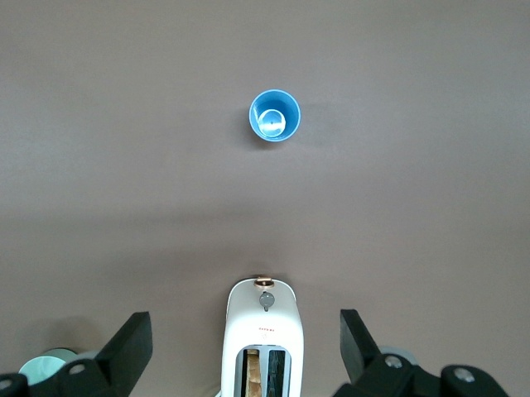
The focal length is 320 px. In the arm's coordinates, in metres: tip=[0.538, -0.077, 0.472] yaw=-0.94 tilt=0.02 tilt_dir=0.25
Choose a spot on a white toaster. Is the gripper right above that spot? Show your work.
White toaster: pixel (262, 334)
Spot straight below the gripper: (257, 205)
Error right in the picture ≈ 0.008 m
Error up in the picture ≈ -0.181 m
Picture right, in the arm's axes = (cos(yaw), sin(yaw)) = (cos(-0.94), sin(-0.94)) = (0.590, -0.808)
Picture up, in the arm's axes = (-sin(yaw), cos(yaw)) = (0.808, 0.590)
Move = error right * picture right + error up * picture up = 0.008 * (0.590, -0.808) + (-0.181) * (0.808, 0.590) = (-0.142, -0.113) m
New position = tip + move = (0.538, -0.077) + (-0.142, -0.113) = (0.396, -0.190) m
Length of the move = sqrt((-0.142)^2 + (-0.113)^2) = 0.181 m
Lined up (within 0.02 m)? 0.181 >= 0.02, so no
